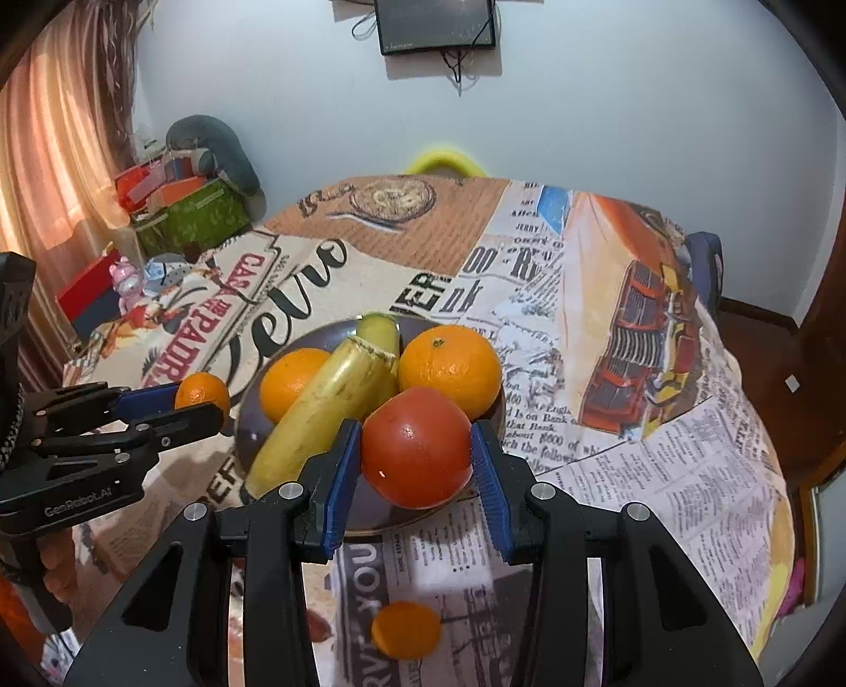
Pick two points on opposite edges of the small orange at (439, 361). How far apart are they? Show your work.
Real span ≈ 6.3 cm
Edges: (406, 347), (499, 387)
Apparent span = √((499 − 406)² + (387 − 347)²) = 101 px
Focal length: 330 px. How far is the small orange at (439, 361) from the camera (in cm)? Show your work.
Depth = focal length × real span ÷ apparent span = 330 × 6.3 ÷ 101 = 20.6 cm
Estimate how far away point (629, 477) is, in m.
0.166
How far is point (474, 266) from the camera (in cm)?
36.5
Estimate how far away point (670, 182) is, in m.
0.834
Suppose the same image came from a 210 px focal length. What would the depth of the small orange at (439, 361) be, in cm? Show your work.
Depth = focal length × real span ÷ apparent span = 210 × 6.3 ÷ 101 = 13.1 cm
